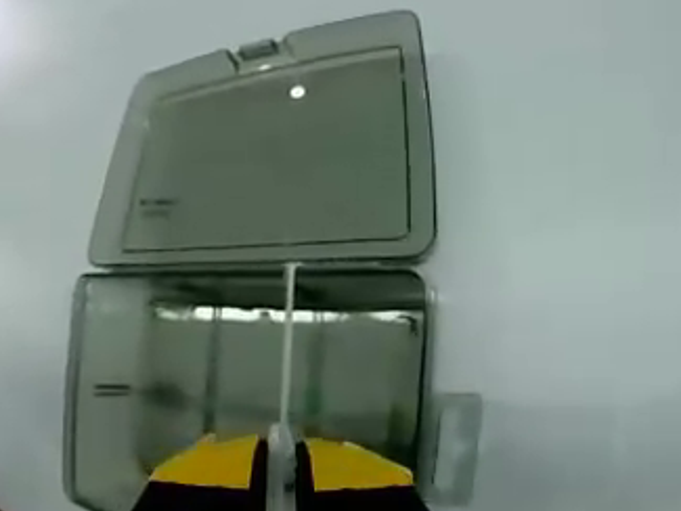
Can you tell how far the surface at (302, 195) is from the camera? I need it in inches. About 7.0 in.
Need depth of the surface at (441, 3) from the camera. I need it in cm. Somewhere near 20.6 cm.
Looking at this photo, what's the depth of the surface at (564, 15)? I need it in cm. Somewhere near 18.2 cm.
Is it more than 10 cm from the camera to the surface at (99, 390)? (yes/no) Yes.
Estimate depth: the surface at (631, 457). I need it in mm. 136 mm or so.
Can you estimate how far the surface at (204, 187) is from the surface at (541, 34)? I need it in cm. They're about 18.2 cm apart.
